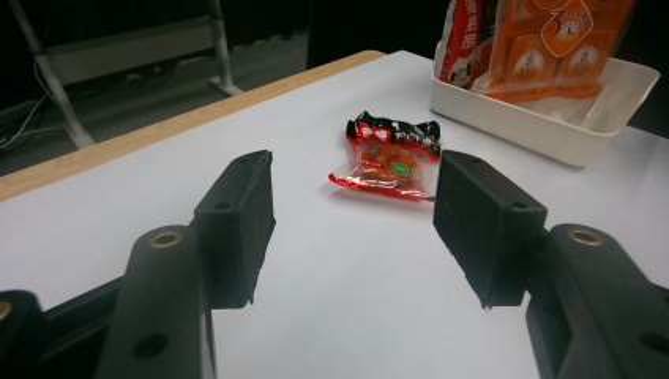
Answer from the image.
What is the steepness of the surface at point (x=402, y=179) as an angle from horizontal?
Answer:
15 deg
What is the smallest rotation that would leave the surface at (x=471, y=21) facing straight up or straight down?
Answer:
83 deg
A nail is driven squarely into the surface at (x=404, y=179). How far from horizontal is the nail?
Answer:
75 deg
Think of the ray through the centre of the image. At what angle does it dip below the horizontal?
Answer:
41 deg
